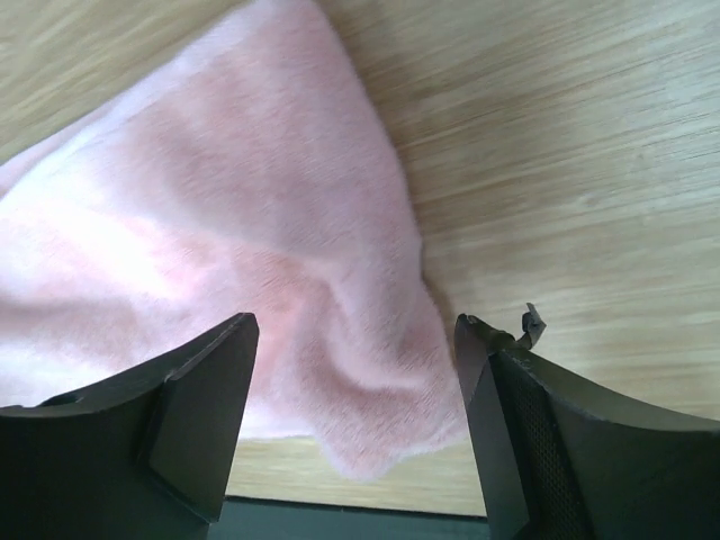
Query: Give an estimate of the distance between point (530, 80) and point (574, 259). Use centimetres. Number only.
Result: 6.3
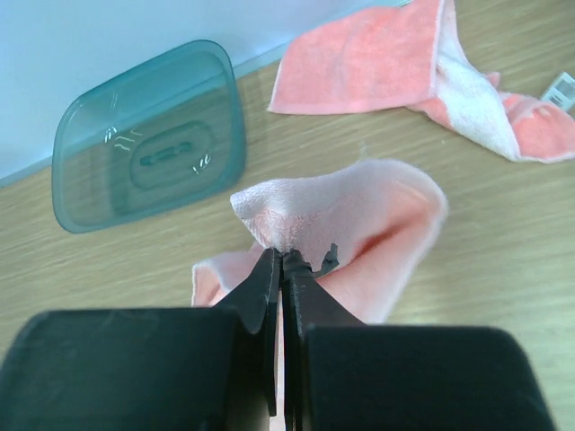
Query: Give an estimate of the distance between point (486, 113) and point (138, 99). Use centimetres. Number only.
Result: 51.7
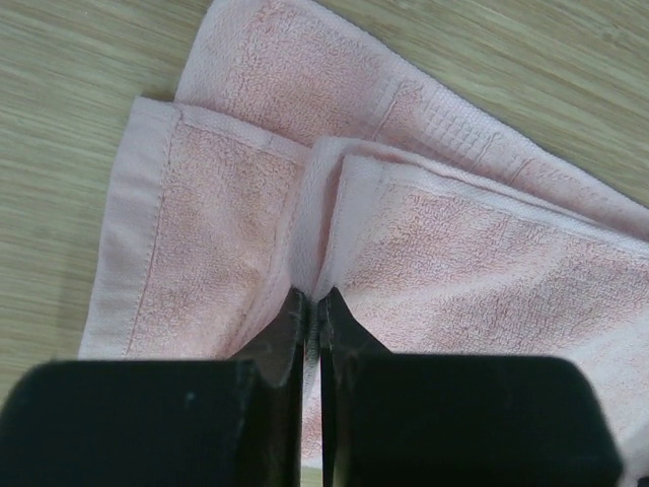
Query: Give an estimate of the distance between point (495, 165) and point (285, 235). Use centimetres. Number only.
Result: 9.2
